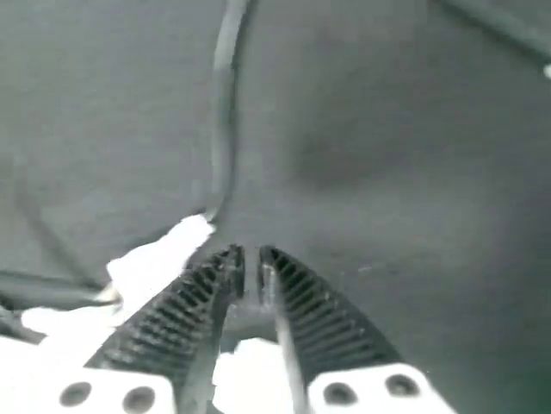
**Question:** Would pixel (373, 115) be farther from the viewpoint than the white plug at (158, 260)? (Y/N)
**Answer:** N

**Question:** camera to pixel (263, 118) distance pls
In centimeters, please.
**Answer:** 13.5 cm

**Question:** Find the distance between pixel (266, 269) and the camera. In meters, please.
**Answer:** 0.120 m

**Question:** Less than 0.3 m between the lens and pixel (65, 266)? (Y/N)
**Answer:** Y

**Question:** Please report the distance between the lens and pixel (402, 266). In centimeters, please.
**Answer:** 15.1 cm

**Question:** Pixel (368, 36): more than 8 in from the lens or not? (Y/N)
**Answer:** N

